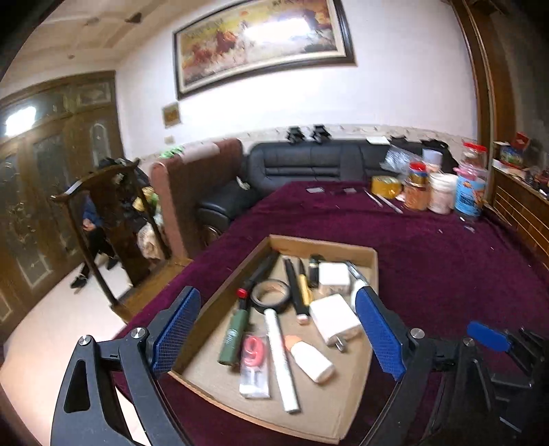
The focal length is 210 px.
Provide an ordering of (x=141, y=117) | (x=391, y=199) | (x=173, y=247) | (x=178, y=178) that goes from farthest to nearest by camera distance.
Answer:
(x=141, y=117) > (x=173, y=247) > (x=178, y=178) > (x=391, y=199)

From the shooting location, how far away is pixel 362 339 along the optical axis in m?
0.221

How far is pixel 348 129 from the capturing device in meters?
1.542

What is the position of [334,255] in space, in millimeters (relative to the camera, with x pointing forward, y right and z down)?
(360, 103, 40)

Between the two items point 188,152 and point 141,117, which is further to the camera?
point 141,117

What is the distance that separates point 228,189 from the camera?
1601 millimetres

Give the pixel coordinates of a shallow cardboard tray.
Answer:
[372, 274]

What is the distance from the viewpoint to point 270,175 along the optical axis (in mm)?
1676

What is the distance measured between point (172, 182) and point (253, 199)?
63.8 centimetres

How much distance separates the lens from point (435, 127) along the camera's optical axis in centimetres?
124.0

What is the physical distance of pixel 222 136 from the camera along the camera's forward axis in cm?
192.7

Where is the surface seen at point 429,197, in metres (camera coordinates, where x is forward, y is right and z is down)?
(0.495, 0.454, -0.101)

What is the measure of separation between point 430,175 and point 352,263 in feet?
1.374

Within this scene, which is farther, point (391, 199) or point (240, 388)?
point (391, 199)

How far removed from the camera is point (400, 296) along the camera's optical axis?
0.896 ft

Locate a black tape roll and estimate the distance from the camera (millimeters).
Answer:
[271, 295], 312 millimeters

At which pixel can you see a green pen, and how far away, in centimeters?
(235,336), 22.2 centimeters

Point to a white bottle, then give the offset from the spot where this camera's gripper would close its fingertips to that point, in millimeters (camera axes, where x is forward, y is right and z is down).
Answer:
(311,357), offset (59, 37, 95)

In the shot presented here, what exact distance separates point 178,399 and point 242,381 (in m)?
0.081

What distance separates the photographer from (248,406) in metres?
0.164

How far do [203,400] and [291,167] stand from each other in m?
1.622
